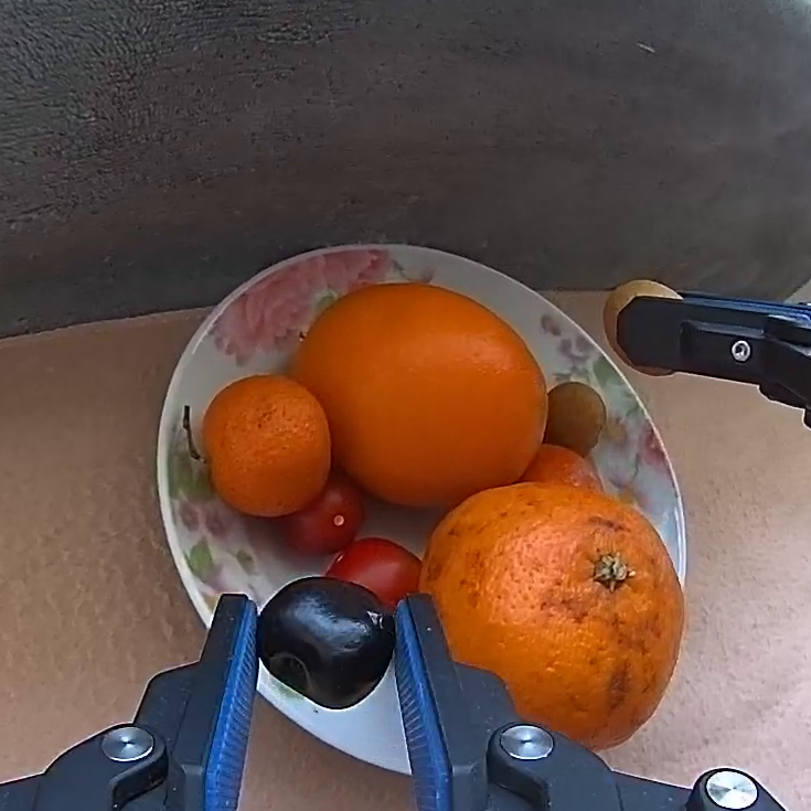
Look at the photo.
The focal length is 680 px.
Test: the small glossy black fruit @ column 324, row 635 width greater than 4 centimeters?
Answer:
no
how far apart the thick grey blanket @ column 73, row 18 and the flowered plate @ column 220, row 551
Answer:
around 13.0 centimeters
Work out whether the thick grey blanket @ column 73, row 18 or the flowered plate @ column 220, row 551 is the more distant one.
Answer:
the flowered plate
